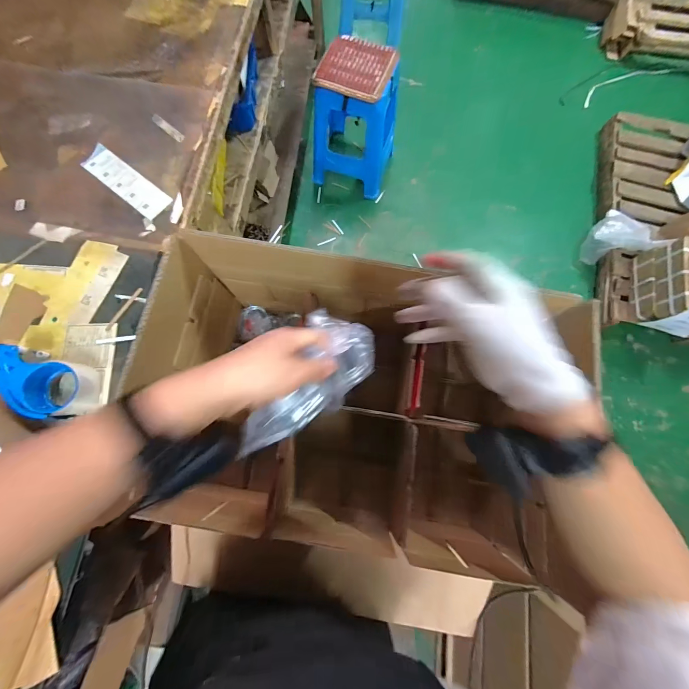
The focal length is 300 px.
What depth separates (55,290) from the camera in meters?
0.55

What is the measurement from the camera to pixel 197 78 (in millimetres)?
684

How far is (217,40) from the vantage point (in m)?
0.73

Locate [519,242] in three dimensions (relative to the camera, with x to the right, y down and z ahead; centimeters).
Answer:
(87.4, -51.0, 149.1)

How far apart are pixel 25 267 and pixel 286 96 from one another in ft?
4.60

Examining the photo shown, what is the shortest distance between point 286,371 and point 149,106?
775mm

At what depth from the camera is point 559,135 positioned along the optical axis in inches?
50.27

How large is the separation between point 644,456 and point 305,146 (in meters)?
2.11

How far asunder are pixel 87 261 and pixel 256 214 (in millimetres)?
809

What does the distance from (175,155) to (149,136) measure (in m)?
0.07

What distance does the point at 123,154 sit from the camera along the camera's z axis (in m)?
0.63

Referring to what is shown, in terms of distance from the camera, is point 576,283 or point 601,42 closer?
point 576,283

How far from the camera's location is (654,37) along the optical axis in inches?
65.94

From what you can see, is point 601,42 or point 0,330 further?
point 601,42

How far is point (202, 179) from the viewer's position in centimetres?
63.2

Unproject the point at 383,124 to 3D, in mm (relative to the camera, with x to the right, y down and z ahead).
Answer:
(164, -922, 1254)

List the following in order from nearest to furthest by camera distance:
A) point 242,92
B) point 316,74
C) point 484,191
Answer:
1. point 242,92
2. point 316,74
3. point 484,191

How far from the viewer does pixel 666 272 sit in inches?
45.35

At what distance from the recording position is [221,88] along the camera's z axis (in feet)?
2.23

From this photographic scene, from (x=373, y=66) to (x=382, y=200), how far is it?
50.9 cm

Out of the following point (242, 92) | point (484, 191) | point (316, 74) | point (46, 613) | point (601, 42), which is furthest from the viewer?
point (601, 42)

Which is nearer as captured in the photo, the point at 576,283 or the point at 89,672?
the point at 89,672

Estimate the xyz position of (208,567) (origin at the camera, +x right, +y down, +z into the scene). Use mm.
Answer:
(-236, 386, 519)
